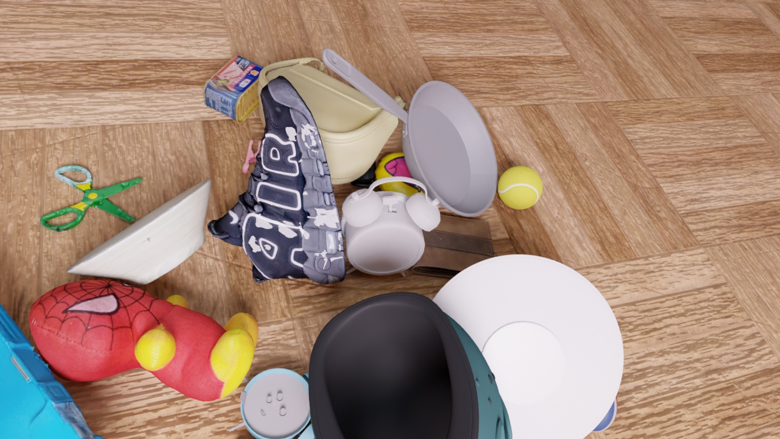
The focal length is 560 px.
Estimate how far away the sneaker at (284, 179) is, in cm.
65.1
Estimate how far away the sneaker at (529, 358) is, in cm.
66.3
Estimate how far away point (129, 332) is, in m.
0.508
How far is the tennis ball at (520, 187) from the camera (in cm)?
83.7
